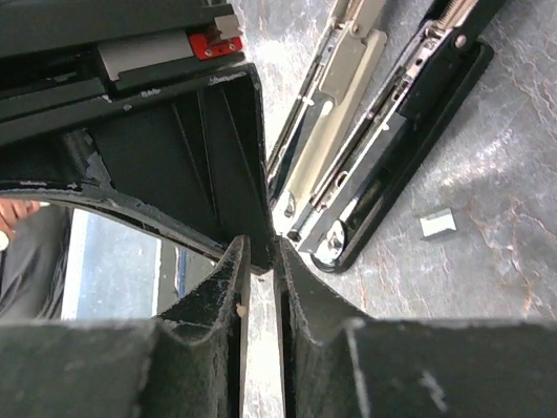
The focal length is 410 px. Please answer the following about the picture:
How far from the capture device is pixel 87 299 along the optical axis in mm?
656

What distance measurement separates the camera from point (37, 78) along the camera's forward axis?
10.4 cm

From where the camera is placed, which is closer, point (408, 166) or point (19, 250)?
point (408, 166)

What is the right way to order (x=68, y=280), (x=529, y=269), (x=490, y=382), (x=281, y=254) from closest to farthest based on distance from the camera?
(x=490, y=382) → (x=281, y=254) → (x=529, y=269) → (x=68, y=280)

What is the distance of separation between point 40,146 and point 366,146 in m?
0.16

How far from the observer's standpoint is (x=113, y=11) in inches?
3.91

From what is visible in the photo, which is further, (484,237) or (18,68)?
(484,237)

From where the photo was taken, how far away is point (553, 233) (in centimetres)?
16.9

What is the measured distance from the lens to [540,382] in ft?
0.11

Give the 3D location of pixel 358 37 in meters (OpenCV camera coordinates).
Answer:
(0.048, -0.103, 0.244)

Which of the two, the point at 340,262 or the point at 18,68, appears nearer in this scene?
the point at 18,68

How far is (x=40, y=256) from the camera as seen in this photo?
930 mm

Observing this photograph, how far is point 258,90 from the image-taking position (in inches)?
5.52

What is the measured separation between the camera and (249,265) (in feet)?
0.46

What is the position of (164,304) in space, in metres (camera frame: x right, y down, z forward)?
(-0.121, 0.100, 0.434)

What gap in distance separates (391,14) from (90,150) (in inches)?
8.35

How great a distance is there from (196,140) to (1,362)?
113 millimetres

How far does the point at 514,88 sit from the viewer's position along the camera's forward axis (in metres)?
0.19

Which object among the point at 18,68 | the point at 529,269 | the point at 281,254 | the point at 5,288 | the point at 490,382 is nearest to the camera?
the point at 490,382

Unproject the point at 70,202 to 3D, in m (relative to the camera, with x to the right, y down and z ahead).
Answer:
(-0.059, -0.002, 0.114)

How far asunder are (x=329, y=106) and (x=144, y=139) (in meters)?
0.16

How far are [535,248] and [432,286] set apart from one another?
0.165 ft

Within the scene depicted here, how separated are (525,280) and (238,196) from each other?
125 mm
